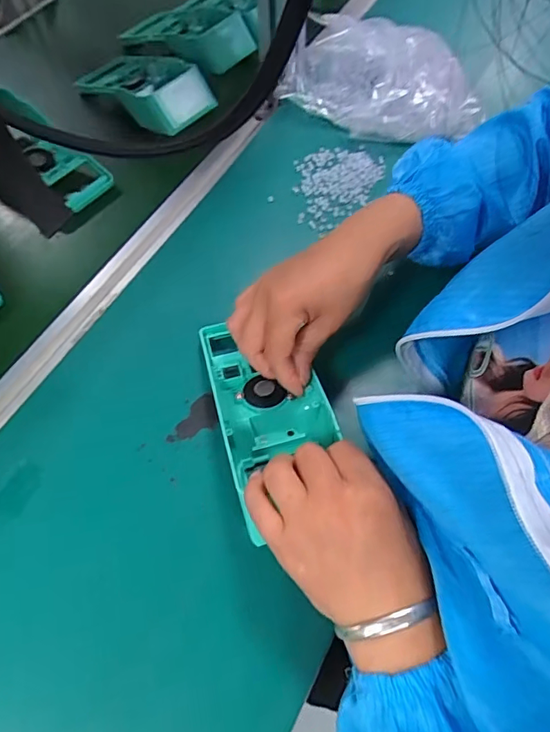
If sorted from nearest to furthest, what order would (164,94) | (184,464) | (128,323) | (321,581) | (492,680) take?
(492,680)
(321,581)
(184,464)
(128,323)
(164,94)

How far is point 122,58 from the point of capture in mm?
629

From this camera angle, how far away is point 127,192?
54.5cm

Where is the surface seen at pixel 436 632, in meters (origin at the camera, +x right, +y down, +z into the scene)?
(0.088, 0.144, 0.263)

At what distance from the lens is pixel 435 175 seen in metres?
0.354

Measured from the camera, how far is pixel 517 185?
14.63 inches

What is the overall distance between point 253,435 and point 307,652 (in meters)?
0.154

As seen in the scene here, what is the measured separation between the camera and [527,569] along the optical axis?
208mm

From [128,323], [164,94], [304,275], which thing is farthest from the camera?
[164,94]

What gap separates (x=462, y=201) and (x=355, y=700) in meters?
0.327

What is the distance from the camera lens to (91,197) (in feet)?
1.739

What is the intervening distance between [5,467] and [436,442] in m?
0.322

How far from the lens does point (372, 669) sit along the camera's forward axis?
261mm

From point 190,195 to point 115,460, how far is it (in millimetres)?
293

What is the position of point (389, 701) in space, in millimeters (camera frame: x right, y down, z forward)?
(59, 173, 251)

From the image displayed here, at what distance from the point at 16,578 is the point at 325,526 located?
232 mm

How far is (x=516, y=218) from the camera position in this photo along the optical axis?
1.236 feet

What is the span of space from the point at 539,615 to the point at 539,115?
14.03 inches

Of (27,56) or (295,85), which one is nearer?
(295,85)

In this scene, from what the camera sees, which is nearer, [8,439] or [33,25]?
[8,439]

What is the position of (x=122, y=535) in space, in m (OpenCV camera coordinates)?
(-0.113, 0.125, 0.364)

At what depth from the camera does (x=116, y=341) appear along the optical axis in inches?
17.37
